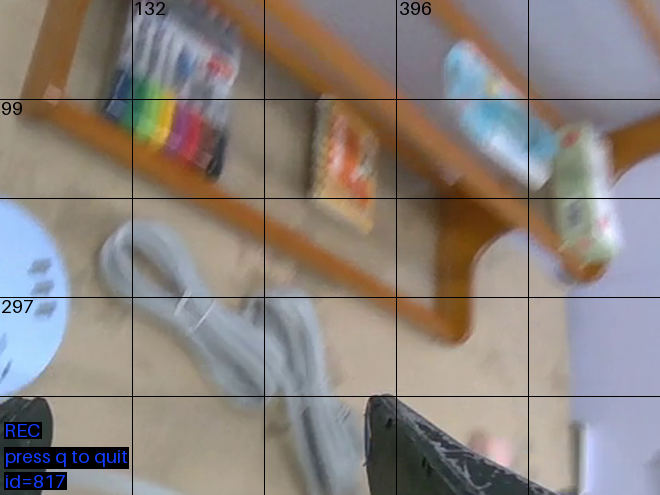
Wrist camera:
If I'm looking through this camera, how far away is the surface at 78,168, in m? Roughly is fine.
0.44
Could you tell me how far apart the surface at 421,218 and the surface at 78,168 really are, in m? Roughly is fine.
0.42
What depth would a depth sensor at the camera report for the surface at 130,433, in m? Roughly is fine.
0.42
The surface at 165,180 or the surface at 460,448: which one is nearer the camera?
surface at 460,448
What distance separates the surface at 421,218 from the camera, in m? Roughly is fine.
0.77
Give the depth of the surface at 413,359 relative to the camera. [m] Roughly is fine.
0.70
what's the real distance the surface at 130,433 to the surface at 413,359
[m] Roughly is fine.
0.35
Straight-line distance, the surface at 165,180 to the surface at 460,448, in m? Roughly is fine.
0.39
